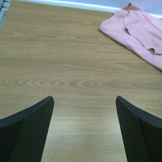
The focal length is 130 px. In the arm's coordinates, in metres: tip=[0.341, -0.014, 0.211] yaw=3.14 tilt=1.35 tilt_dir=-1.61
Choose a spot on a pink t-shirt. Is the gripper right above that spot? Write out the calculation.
Pink t-shirt: pixel (156, 44)
Going straight down, the gripper lands at: (75, 126)
Gap right in the image ≈ 0.275 m
Gap up in the image ≈ 0.281 m
Image right, in the arm's axes = (cos(yaw), sin(yaw)) = (cos(3.14), sin(3.14)) = (-1.000, 0.002)
Image up, in the arm's axes = (-sin(yaw), cos(yaw)) = (-0.002, -1.000)
Move = gap right · image right + gap up · image up = 0.275 · (-1.000, 0.002) + 0.281 · (-0.002, -1.000) = (-0.276, -0.280) m
New position = tip + move = (0.341, -0.014) + (-0.276, -0.280) = (0.065, -0.294) m
Length of the move = √((-0.276)² + (-0.280)²) = 0.393 m
Lined up (within 0.02 m)? 0.393 ≥ 0.02, so no
